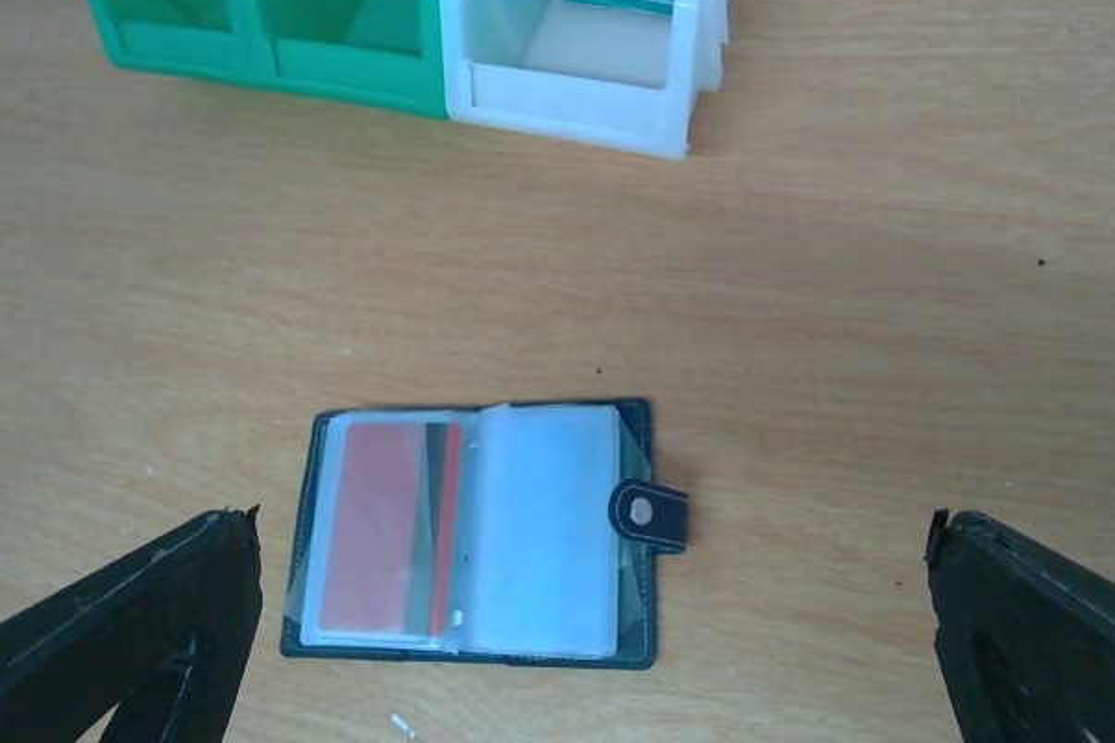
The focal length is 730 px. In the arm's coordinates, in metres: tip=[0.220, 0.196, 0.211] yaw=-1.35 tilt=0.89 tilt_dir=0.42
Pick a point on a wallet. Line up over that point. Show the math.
Wallet: pixel (470, 535)
Spot straight below the gripper: (721, 592)
Error right in the picture ≈ -0.099 m
Error up in the picture ≈ 0.022 m
Picture right, in the arm's axes = (cos(yaw), sin(yaw)) = (cos(-1.35), sin(-1.35)) = (0.219, -0.976)
Picture up, in the arm's axes = (-sin(yaw), cos(yaw)) = (0.976, 0.219)
Move = error right · picture right + error up · picture up = -0.099 · (0.219, -0.976) + 0.022 · (0.976, 0.219) = (0.000, 0.101) m
Target = tip + move = (0.220, 0.196) + (0.000, 0.101) = (0.220, 0.297) m
Distance to move = √(0.000² + 0.101²) = 0.101 m
Lined up to begin with (within 0.02 m)? 0.101 ≥ 0.02, so no
